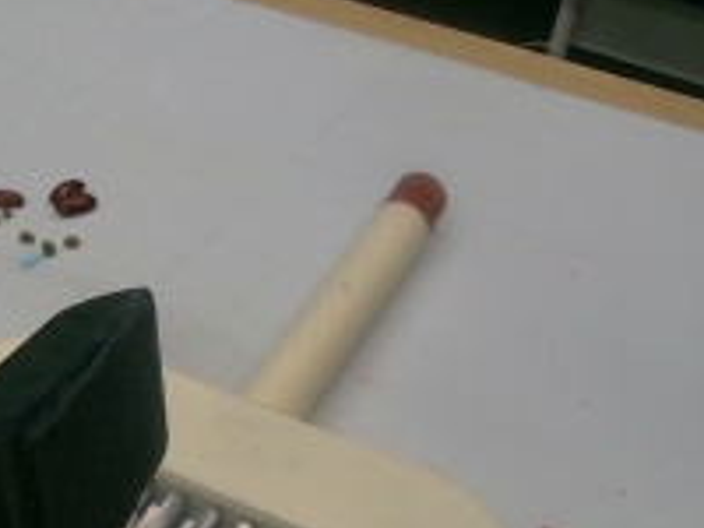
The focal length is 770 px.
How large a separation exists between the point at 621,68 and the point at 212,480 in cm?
164.0

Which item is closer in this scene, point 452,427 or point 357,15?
point 452,427

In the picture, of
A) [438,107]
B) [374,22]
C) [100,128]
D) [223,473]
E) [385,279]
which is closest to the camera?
[223,473]

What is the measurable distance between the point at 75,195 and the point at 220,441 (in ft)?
0.503

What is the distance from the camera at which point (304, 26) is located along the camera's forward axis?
47.4 cm

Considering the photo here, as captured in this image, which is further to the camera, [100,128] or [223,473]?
[100,128]

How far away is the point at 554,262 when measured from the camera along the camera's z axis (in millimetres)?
311

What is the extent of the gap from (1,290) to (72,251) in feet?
0.097

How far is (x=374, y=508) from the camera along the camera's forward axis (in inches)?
7.25

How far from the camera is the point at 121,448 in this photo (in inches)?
3.42

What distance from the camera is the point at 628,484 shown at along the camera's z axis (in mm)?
225

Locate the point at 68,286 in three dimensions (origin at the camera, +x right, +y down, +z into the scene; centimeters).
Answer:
(-9.9, 0.8, 27.2)

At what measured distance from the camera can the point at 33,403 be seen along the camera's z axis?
0.072m

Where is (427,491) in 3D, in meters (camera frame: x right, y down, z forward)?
(0.019, 0.058, 0.190)

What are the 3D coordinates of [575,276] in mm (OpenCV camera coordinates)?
(91, 5, 305)

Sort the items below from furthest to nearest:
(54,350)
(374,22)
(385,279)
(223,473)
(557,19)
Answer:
(557,19)
(374,22)
(385,279)
(223,473)
(54,350)

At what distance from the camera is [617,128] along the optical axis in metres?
0.409

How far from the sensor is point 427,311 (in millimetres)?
280

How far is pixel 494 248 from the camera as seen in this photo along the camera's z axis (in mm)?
315

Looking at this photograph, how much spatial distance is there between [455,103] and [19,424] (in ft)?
1.211

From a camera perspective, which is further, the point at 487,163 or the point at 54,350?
the point at 487,163

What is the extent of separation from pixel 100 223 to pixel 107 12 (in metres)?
0.211

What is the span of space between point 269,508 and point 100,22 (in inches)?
13.91
